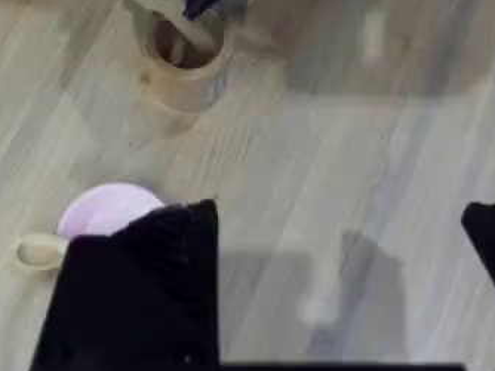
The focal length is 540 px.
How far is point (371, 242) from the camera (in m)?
0.376
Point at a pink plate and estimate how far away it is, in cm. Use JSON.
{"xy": [107, 212], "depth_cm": 36.2}
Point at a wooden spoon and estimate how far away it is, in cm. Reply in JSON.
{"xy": [42, 254], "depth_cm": 34.4}
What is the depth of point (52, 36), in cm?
39.5
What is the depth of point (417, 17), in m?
0.417
